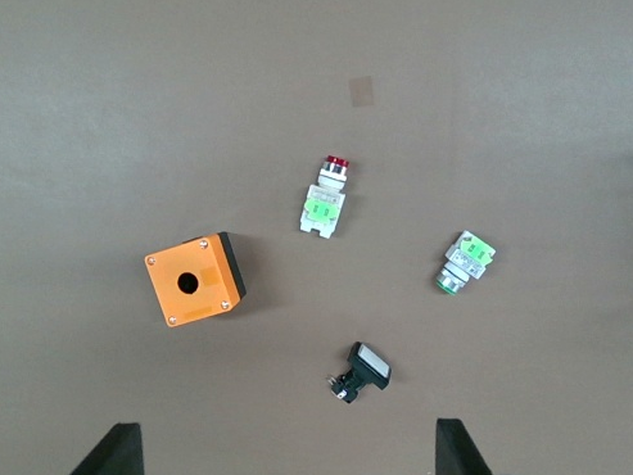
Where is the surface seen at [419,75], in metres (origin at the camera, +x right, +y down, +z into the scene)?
(0.105, -0.166, 0.510)

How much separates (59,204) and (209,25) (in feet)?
0.856

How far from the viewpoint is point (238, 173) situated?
0.541 metres

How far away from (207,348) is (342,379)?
6.20 inches

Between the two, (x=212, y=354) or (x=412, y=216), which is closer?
(x=412, y=216)

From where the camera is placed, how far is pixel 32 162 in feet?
1.841

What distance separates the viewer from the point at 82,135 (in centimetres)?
55.2

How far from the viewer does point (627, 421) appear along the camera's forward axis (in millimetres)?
533

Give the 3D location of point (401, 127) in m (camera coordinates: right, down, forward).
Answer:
(0.088, -0.114, 0.518)

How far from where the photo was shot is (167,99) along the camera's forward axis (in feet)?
1.764

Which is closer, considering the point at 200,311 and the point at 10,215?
the point at 200,311

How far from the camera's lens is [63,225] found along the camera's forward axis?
1.861 ft

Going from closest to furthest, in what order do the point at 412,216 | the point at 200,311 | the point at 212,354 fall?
the point at 200,311, the point at 412,216, the point at 212,354

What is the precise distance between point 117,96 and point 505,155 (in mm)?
418

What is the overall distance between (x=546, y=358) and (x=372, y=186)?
0.266 metres

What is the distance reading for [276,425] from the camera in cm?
57.4

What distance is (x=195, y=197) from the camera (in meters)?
0.548

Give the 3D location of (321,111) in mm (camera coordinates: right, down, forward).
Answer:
(5, -133, 524)

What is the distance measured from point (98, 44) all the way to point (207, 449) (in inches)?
18.67

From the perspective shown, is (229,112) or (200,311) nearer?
(200,311)

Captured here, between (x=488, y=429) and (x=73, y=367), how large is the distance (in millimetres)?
486

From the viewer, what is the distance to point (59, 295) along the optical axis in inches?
22.78

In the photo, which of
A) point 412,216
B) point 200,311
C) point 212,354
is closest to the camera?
point 200,311
